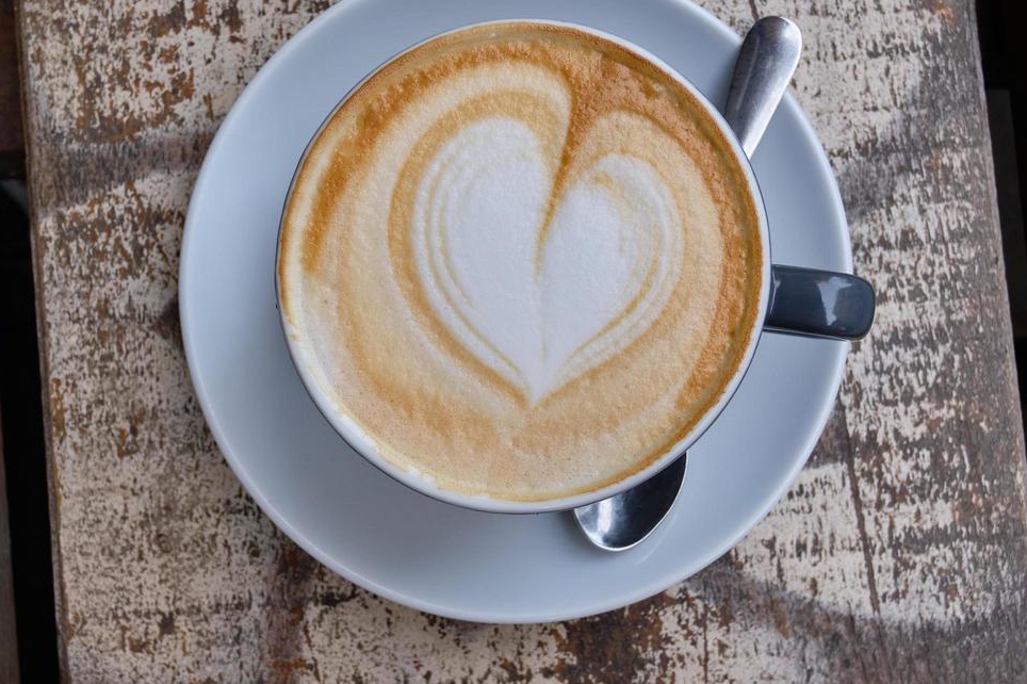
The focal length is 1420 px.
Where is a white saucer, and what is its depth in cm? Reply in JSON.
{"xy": [361, 492], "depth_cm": 33.2}
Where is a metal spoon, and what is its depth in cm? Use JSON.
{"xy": [787, 286], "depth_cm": 30.8}
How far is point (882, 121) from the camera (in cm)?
35.7
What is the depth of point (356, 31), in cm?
33.4
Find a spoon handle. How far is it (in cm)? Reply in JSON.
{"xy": [761, 79], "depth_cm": 33.4}
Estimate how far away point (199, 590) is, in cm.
34.9
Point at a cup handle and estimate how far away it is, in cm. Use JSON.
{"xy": [819, 303], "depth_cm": 30.7}
